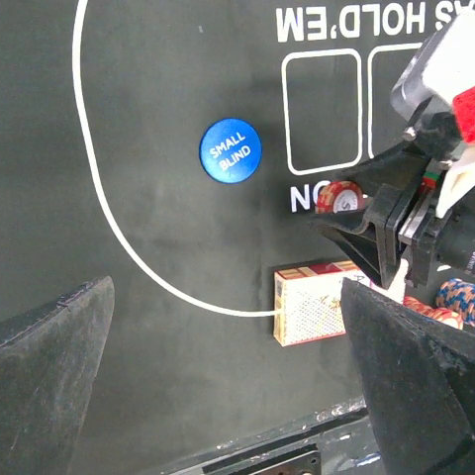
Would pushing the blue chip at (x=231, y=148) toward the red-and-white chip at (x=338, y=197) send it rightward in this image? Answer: Yes.
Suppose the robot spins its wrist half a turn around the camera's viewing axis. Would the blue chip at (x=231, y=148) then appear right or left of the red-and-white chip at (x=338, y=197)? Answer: Right.
